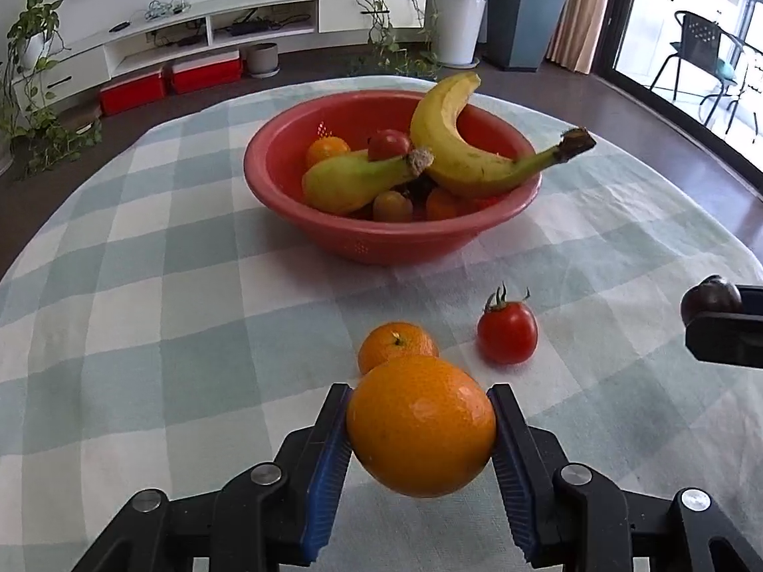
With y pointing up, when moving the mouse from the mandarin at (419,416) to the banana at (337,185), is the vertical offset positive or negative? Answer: Positive
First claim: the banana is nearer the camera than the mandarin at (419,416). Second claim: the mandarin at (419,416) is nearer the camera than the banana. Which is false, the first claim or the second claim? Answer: The first claim
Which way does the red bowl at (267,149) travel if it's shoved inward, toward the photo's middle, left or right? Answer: Right
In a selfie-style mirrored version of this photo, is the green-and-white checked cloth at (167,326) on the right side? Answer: Yes
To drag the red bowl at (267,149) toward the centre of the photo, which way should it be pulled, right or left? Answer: Right
